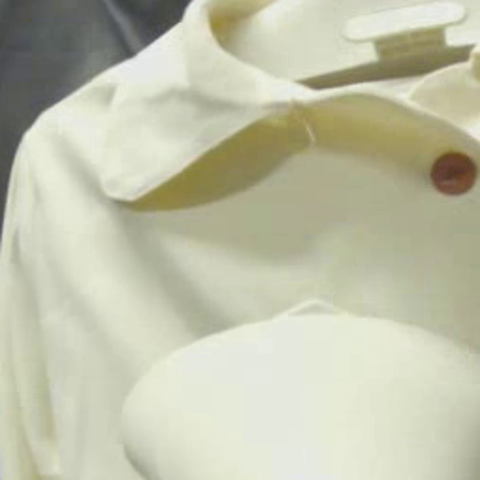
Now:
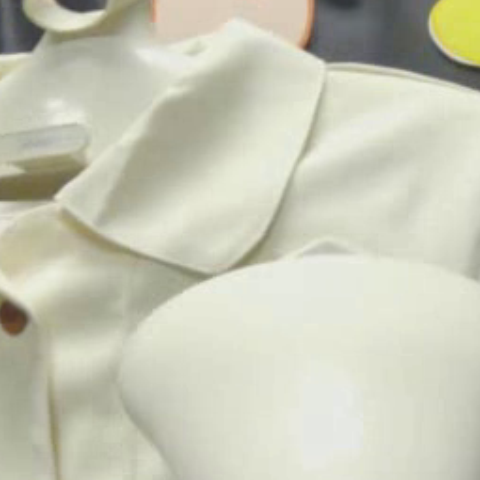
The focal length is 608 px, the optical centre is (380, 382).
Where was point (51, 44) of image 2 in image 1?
out of view
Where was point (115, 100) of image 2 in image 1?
out of view
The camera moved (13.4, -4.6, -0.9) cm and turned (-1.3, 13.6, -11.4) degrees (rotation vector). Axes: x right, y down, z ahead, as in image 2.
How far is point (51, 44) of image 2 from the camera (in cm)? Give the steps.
Match in image 1: out of view, so can't triangulate
Estimated depth ~ 20.1 cm
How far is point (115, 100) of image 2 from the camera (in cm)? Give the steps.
Match in image 1: out of view, so can't triangulate
Estimated depth ~ 20.7 cm
